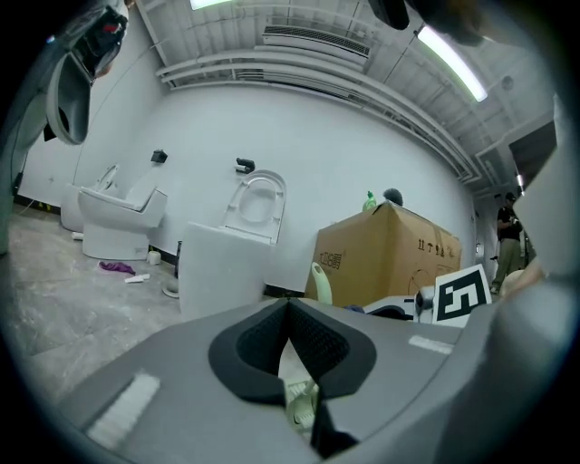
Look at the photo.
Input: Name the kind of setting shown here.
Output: an indoor mock bathroom or test area
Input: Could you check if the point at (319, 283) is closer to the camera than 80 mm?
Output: No.
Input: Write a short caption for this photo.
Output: A wide-angle gripper view of a white-walled room with toilets and a large cardboard box.
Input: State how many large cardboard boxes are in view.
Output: one
